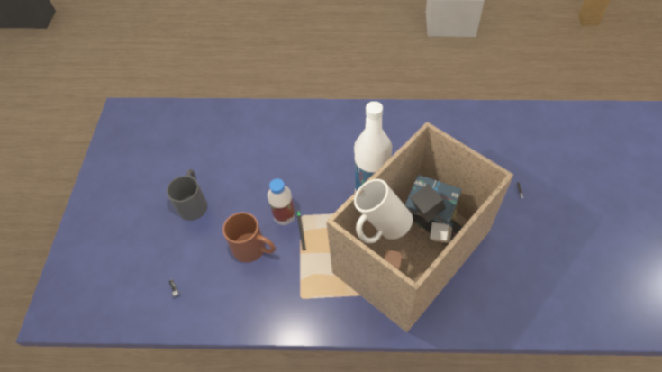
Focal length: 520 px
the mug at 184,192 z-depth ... 47 in
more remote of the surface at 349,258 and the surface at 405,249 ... the surface at 405,249
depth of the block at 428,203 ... 39 in
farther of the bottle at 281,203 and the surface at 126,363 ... the surface at 126,363
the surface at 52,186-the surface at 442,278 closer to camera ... the surface at 442,278
